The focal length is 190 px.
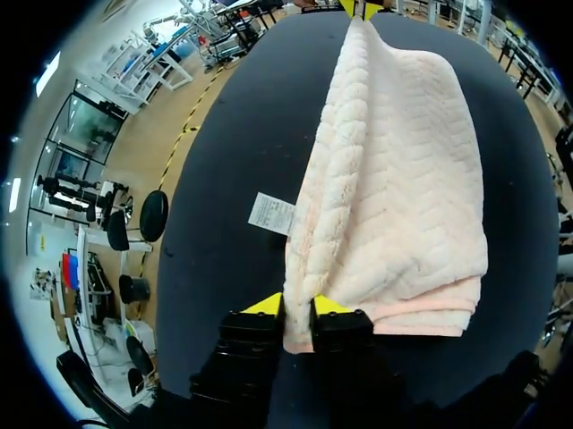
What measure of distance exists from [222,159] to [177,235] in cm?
12.2

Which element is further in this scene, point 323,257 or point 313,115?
point 313,115

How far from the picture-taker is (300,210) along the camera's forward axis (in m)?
0.120

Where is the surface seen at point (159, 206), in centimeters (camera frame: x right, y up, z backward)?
(-71.1, 8.4, -81.8)

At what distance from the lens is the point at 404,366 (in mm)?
123

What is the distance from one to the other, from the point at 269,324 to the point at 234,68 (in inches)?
89.30

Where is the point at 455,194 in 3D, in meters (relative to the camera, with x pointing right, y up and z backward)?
(0.132, 0.023, -0.113)

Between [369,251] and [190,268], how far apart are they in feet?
0.687

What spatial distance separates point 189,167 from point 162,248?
0.425ft

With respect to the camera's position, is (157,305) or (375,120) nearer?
(375,120)

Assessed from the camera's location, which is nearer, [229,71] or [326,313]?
[326,313]

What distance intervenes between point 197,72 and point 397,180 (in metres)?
2.925

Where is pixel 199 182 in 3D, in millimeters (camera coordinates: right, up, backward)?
(-131, 54, -235)

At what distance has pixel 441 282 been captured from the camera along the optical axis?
0.338ft

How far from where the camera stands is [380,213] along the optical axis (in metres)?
0.122

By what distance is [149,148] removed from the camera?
1607mm

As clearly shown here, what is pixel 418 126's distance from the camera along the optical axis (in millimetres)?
128

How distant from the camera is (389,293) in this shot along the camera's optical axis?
0.113m

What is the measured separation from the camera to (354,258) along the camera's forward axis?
11.8 cm

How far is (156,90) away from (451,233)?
4140mm

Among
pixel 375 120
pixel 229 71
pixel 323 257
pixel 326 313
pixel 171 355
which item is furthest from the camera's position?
pixel 229 71

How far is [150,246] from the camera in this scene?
1.243 metres

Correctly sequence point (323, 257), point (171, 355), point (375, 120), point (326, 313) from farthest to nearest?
1. point (171, 355)
2. point (375, 120)
3. point (323, 257)
4. point (326, 313)
